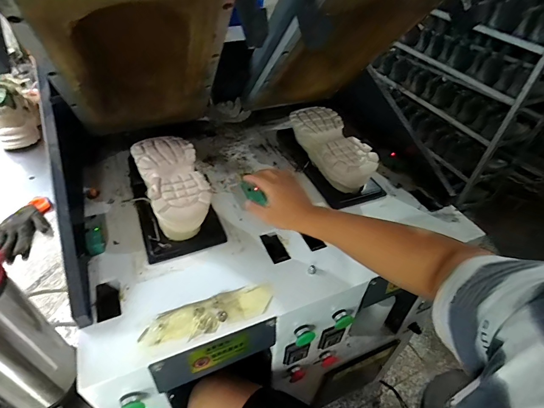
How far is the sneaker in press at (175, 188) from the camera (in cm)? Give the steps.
Edge pixels: (150, 138), (191, 238)
Actual size ≈ 22.1 cm
Apparent size = √((191 - 150)² + (238 - 138)²) = 108 px
Focal length ≈ 330 px
Depth = focal length × actual size / apparent size = 330 × 22.1 / 108 = 67.5 cm
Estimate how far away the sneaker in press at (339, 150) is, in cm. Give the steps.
Edge pixels: (292, 112), (365, 185)
Actual size ≈ 24.6 cm
Apparent size = √((365 - 292)² + (185 - 112)²) = 103 px
Depth = focal length × actual size / apparent size = 330 × 24.6 / 103 = 78.8 cm
